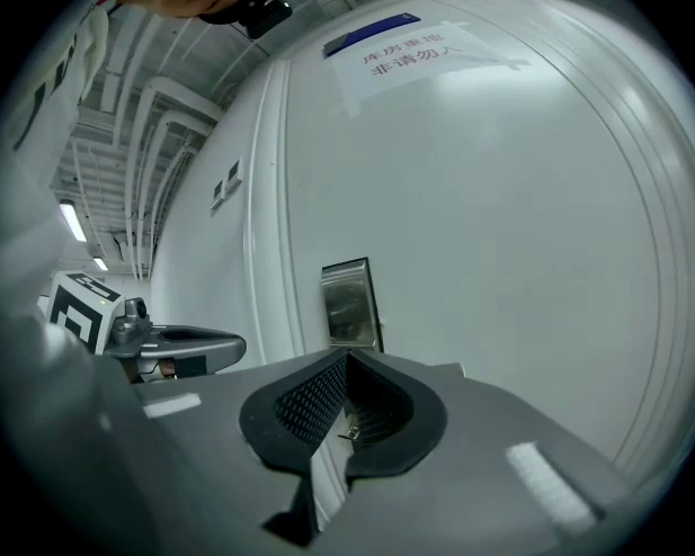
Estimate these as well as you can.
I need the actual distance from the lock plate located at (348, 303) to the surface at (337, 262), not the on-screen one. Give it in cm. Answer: approx 5.6 centimeters
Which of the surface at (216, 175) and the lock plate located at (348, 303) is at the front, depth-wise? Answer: The nearer one is the lock plate located at (348, 303).
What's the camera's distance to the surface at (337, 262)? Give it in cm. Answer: Approximately 22.3 centimeters.
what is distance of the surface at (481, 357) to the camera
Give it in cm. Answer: I'd say 14.3 centimeters.
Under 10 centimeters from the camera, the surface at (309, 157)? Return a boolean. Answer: false
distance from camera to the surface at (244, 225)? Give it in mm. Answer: The depth is 295 millimeters.
